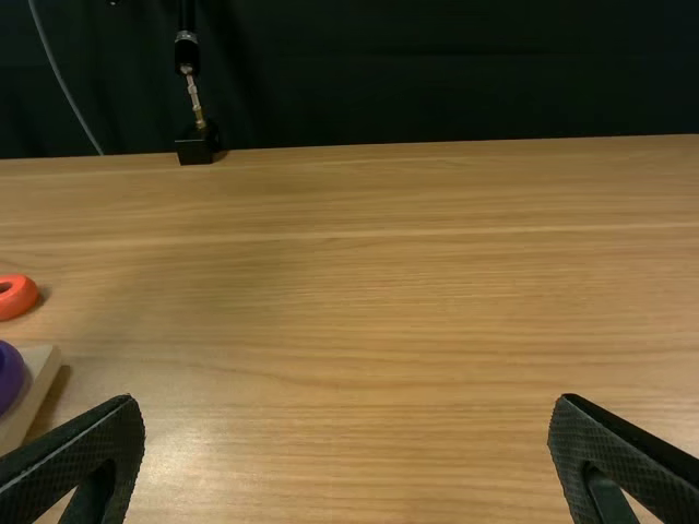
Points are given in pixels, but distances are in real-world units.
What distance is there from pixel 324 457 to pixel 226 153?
482 millimetres

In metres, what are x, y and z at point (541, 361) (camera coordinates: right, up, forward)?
(0.133, -0.066, 0.282)

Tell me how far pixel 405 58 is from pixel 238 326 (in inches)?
19.72

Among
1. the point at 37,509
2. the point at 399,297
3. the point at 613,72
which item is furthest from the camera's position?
the point at 613,72

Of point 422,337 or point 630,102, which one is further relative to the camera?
point 630,102

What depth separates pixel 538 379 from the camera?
0.271 m

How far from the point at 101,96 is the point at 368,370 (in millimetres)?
683

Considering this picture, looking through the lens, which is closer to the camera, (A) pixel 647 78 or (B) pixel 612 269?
(B) pixel 612 269

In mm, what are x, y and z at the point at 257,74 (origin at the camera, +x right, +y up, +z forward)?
(-134, 298, 663)

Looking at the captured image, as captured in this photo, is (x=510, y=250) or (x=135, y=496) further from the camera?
(x=510, y=250)

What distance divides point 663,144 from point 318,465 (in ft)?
1.992

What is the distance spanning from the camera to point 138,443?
0.094 m

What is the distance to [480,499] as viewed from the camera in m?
0.215

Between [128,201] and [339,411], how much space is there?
389mm

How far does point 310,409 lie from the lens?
26.3 cm

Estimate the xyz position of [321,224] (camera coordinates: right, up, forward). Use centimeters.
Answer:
(-2.1, 4.1, 43.6)

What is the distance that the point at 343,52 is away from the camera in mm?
635

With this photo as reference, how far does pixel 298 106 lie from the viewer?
68.5cm

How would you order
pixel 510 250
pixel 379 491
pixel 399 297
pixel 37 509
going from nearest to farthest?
pixel 37 509
pixel 379 491
pixel 399 297
pixel 510 250

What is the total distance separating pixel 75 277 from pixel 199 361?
17.9cm

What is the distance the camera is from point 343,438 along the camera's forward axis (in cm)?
24.6

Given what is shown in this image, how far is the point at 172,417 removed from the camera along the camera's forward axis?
263mm

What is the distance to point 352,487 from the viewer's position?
22.3 cm
